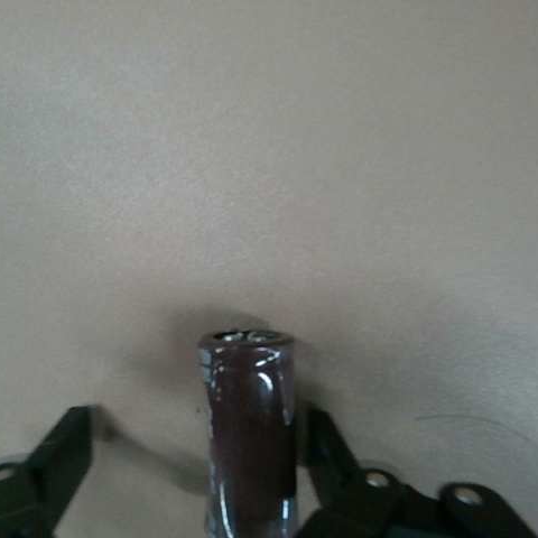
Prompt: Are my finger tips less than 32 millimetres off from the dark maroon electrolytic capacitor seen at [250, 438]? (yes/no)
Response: no

